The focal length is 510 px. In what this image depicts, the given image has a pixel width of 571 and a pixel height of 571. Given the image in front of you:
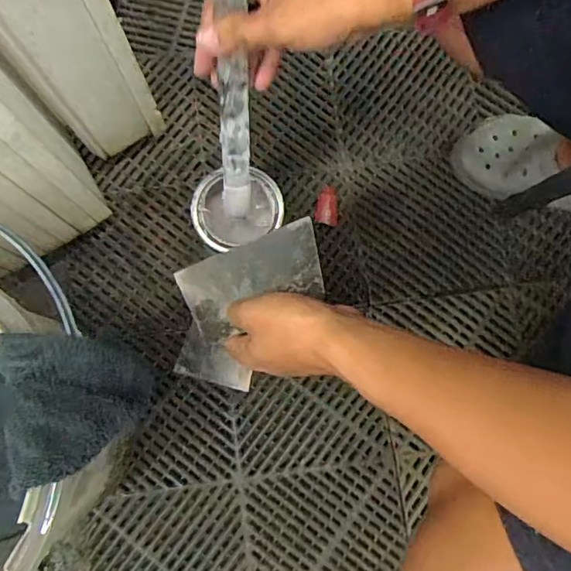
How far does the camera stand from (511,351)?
70.2 cm

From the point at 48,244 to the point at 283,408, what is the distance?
359mm

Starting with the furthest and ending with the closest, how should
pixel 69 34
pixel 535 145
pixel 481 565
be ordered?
pixel 535 145, pixel 69 34, pixel 481 565

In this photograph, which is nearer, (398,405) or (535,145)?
(398,405)

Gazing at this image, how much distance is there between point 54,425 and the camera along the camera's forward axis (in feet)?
1.126

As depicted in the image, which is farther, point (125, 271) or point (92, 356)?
point (125, 271)

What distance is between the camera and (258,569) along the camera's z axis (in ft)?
2.071

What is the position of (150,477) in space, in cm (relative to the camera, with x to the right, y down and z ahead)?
(-17.2, 24.5, 64.7)

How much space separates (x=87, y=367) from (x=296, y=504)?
1.276ft

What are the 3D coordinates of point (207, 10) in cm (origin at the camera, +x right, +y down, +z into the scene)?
(-5.5, -19.4, 35.8)

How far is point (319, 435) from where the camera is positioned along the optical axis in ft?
2.161

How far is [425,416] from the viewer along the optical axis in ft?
0.994

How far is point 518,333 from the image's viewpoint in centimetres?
69.5

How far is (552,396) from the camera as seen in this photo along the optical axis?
270mm

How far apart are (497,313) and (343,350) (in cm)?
43.5

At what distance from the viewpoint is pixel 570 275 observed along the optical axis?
0.694 metres

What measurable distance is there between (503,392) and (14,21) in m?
0.463

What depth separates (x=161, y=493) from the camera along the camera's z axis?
0.645 meters

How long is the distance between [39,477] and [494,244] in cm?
62.0

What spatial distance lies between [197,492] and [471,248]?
0.492m

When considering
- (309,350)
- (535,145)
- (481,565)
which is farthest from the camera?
(535,145)

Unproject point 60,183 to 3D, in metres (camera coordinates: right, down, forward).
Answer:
(-0.235, -0.106, 0.529)

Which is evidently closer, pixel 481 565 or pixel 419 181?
pixel 481 565
